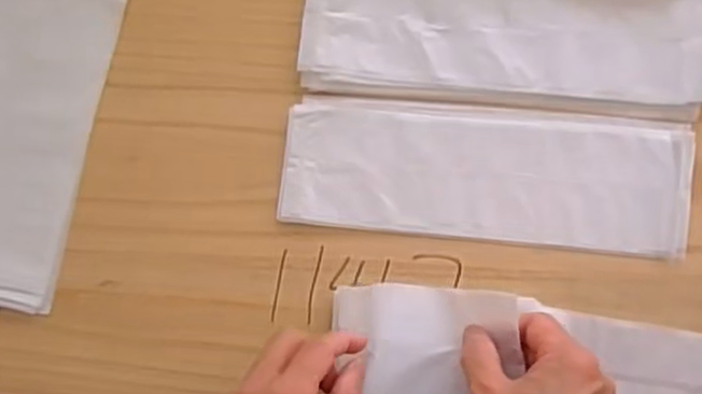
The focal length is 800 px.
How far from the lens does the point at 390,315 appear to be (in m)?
0.476

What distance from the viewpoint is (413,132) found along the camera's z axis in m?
0.526

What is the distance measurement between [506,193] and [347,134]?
0.358ft

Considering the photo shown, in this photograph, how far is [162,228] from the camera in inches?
20.49

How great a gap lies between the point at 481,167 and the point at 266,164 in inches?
5.47

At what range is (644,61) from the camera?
53.4 centimetres

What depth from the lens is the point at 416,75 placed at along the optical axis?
529mm

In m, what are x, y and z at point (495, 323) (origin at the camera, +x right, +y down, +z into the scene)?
(0.082, 0.074, 0.461)

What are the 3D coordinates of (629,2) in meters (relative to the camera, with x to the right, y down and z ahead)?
(0.175, -0.121, 0.540)

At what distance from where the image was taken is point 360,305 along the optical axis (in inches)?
19.03

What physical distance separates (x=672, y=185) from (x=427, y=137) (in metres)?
0.155

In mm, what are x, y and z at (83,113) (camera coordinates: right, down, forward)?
(-181, -55, 529)

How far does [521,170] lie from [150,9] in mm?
269

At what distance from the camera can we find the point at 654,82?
53.1 centimetres

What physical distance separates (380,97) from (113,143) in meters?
0.180

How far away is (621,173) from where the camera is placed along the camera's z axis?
20.69 inches

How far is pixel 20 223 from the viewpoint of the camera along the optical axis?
0.514 metres

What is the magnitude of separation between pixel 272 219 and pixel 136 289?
4.00 inches
